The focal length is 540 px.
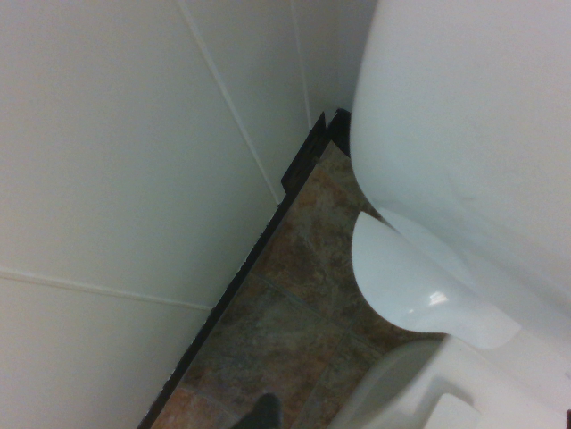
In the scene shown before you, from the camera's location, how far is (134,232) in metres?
0.41

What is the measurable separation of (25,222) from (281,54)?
0.27 m

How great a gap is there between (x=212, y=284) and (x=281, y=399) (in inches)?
10.32

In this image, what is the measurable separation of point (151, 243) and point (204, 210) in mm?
80

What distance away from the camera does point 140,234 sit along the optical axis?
0.42 m

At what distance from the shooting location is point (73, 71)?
0.855ft

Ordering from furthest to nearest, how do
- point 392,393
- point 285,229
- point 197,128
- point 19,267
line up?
point 285,229, point 392,393, point 197,128, point 19,267

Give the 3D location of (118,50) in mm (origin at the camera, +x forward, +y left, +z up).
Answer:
(281, 87, 82)

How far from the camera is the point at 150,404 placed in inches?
28.74

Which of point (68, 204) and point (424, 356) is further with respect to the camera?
point (424, 356)

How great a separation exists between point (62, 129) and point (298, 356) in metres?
0.63

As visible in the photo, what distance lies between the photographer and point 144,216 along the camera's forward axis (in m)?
0.41

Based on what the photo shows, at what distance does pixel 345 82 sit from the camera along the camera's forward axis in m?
0.67

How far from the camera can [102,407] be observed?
1.820ft

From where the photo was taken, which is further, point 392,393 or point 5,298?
point 392,393

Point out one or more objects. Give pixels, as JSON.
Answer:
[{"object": "tank", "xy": [463, 116]}]

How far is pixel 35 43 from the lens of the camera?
0.23 m

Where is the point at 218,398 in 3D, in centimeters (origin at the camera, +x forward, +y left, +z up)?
(82.6, 10.4, -28.6)
